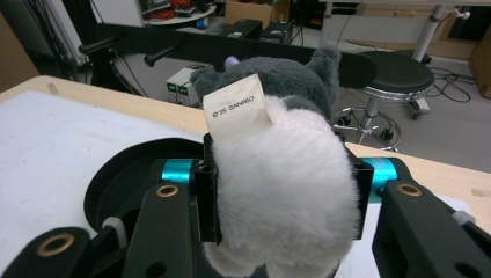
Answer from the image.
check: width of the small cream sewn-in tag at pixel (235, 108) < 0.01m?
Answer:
No
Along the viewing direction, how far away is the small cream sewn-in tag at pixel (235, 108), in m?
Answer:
0.083
